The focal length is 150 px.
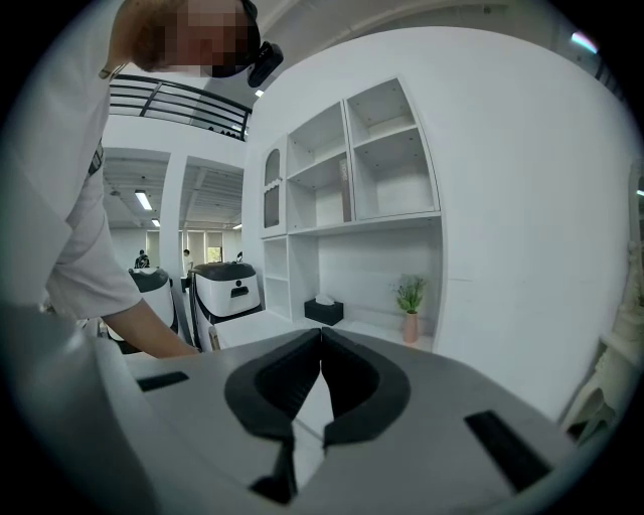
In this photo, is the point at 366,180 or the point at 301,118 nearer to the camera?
the point at 366,180

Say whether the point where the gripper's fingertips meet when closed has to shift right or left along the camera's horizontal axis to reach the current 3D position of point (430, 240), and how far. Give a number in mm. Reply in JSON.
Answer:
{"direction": "right", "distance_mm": 478}

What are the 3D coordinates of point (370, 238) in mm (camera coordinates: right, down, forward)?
(250, -79, 759)

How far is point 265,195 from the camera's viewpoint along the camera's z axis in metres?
0.931

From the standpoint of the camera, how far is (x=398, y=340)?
1.866ft

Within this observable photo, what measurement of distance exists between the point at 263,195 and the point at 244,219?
0.973 meters

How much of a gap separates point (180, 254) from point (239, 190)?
375.5 cm

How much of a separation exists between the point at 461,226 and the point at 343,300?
27.53 inches

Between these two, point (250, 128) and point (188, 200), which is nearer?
point (250, 128)

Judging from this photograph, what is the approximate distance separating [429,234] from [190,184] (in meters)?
3.298

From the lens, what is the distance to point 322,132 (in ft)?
2.547

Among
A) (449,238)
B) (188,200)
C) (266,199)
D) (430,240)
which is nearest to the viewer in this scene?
(449,238)

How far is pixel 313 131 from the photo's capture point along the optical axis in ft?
2.508

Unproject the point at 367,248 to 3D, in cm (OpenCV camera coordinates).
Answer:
(23.7, -2.8, 77.2)

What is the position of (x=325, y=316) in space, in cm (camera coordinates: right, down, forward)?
(1.8, 33.9, 79.2)

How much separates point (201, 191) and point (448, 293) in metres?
3.682

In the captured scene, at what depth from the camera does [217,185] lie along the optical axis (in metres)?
2.289

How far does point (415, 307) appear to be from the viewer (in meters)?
0.547

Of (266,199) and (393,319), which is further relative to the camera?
(266,199)

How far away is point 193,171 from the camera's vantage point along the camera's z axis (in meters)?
1.694

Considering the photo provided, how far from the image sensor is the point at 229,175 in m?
2.052

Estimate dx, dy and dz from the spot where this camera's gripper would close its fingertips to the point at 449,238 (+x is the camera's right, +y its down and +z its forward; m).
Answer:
(0.524, -0.116, 0.404)

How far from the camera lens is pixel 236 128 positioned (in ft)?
5.987

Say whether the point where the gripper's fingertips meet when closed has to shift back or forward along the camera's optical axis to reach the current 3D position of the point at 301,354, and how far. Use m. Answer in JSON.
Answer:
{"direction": "back", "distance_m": 0.026}

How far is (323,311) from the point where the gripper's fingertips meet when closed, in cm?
74.2

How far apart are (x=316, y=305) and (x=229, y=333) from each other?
496mm

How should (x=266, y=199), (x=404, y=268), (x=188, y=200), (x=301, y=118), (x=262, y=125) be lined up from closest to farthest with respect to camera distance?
(x=404, y=268) → (x=266, y=199) → (x=301, y=118) → (x=262, y=125) → (x=188, y=200)
